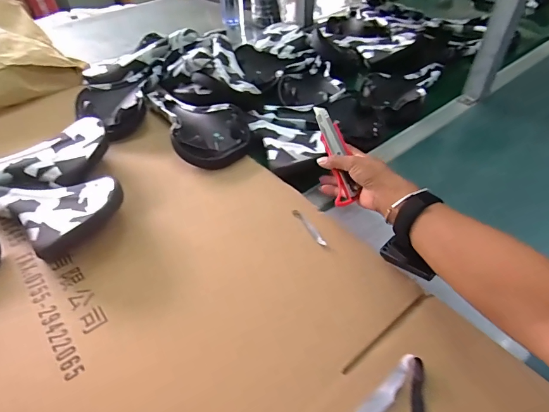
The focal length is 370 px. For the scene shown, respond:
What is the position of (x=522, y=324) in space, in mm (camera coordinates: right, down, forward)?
(216, 103, 321)

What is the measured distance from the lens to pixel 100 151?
591 mm

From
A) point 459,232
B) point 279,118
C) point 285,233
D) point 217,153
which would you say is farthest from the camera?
point 279,118

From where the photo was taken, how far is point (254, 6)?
109.5 centimetres

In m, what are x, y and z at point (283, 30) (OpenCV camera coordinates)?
(0.024, -0.470, 0.986)

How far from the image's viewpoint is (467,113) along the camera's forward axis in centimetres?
81.3

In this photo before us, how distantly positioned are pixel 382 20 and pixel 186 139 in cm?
79.0

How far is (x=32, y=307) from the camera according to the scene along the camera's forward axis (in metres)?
0.44

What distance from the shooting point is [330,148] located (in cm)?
54.4

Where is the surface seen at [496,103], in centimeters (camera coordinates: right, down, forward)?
(51.3, -23.8, 85.3)

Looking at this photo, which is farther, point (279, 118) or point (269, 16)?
point (269, 16)

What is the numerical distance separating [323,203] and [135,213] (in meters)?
0.28

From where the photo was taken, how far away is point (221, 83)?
2.244 ft

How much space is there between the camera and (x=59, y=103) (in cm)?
77.8

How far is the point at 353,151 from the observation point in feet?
1.76

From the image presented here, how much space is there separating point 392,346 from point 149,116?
1.983ft

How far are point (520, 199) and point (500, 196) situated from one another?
0.04 metres

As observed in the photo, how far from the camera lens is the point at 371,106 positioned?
739mm

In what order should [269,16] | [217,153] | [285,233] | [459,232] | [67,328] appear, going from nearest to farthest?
1. [459,232]
2. [67,328]
3. [285,233]
4. [217,153]
5. [269,16]

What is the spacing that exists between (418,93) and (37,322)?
0.76 meters

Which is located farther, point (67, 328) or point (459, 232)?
point (67, 328)

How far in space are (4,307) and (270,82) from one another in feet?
2.08

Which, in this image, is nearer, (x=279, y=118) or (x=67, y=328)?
(x=67, y=328)
